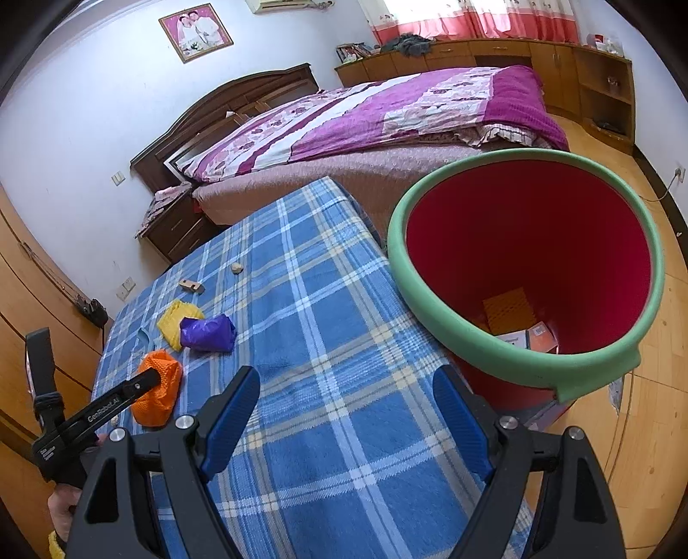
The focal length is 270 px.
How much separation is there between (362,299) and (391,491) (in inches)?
5.60

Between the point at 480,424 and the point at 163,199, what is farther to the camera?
the point at 163,199

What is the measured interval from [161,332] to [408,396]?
1.043 feet

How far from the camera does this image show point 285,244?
0.312m

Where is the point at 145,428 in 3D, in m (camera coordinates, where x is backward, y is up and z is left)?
(-0.206, -0.145, 0.225)

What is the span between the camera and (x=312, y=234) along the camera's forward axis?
302 millimetres

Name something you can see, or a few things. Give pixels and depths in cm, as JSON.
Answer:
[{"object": "bin", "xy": [508, 366], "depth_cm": 12.1}]

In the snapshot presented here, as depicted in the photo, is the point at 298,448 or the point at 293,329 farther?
the point at 293,329

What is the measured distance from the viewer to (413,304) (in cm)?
16.5

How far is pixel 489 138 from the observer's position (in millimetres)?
432

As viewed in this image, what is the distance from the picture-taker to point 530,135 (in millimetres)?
372

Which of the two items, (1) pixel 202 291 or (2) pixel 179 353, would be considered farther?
(1) pixel 202 291

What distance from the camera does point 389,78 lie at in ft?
7.203

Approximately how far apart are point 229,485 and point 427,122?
2.494 feet

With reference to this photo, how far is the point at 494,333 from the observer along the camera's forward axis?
347 millimetres

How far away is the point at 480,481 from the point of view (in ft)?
0.327

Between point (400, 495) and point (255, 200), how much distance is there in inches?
47.09

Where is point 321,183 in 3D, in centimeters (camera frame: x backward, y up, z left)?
(-40.0, 18.8, 3.8)
